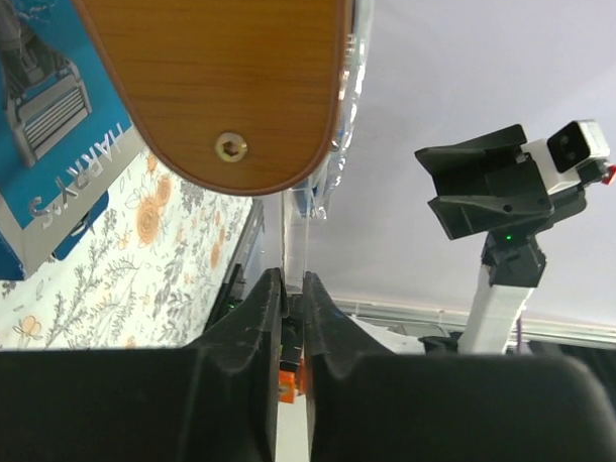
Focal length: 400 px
### whats closer to the camera pixel (252, 33) or pixel (399, 183)
Answer in a sentence.
Of pixel (252, 33) and pixel (399, 183), the lower depth value goes to pixel (252, 33).

### whats closer to the camera pixel (272, 290) or pixel (311, 260)
Answer in a sentence.
Of pixel (272, 290) and pixel (311, 260), the lower depth value goes to pixel (272, 290).

### whats closer to the camera pixel (514, 219) or pixel (309, 165)
Answer in a sentence.
Of pixel (514, 219) and pixel (309, 165), the lower depth value goes to pixel (309, 165).

### How far away does pixel (18, 252) sit from the point where this was shot? Answer in a sentence.
Along the camera's viewing axis, pixel (18, 252) is 139 millimetres out.

